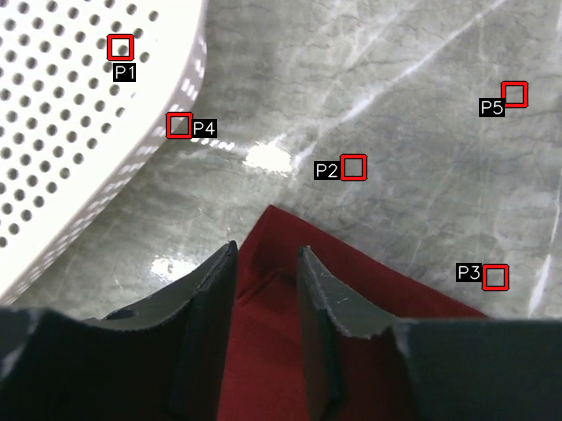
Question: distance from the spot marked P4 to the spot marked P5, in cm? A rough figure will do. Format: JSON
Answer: {"value_cm": 17}

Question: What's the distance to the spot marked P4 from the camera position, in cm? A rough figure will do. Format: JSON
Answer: {"value_cm": 19}

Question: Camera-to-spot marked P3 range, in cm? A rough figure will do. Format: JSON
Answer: {"value_cm": 18}

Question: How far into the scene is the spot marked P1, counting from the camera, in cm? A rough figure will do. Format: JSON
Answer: {"value_cm": 18}

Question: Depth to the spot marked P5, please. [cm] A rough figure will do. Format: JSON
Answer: {"value_cm": 17}

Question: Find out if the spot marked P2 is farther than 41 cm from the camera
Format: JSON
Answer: {"value": false}

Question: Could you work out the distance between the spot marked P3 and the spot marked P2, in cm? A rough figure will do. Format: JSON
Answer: {"value_cm": 10}

